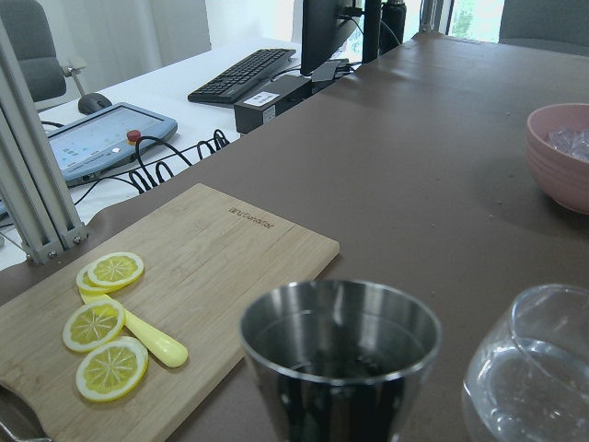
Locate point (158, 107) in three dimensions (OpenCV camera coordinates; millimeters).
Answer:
(-360, -307, 1130)

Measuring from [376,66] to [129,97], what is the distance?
2.212 ft

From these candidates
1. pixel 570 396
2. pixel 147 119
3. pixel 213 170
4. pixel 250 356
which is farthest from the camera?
pixel 147 119

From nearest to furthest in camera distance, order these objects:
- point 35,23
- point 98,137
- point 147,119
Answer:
point 98,137 < point 147,119 < point 35,23

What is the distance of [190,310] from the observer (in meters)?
0.429

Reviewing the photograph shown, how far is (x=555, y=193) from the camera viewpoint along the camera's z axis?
54.8 cm

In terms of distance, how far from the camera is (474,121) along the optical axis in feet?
2.630

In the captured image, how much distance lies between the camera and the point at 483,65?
1043 mm

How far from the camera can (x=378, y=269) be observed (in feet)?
1.624

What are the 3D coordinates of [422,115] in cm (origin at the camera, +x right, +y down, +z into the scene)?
(24.6, -20.8, 82.4)

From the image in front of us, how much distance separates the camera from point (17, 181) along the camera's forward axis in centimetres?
45.3

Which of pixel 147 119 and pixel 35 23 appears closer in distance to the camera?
pixel 147 119

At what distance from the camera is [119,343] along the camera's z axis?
0.389m

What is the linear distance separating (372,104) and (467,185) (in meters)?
0.319

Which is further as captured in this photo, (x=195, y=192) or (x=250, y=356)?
(x=195, y=192)

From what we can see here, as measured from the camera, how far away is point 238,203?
0.576 m

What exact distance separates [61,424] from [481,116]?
0.808 m

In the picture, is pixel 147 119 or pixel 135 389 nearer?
pixel 135 389

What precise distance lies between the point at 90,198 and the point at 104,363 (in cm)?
48.4

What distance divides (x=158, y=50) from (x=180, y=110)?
1523 millimetres

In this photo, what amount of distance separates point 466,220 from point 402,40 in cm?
89.2

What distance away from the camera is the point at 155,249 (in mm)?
504

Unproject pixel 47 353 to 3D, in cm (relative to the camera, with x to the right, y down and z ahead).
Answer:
(-22.7, 11.9, 39.2)
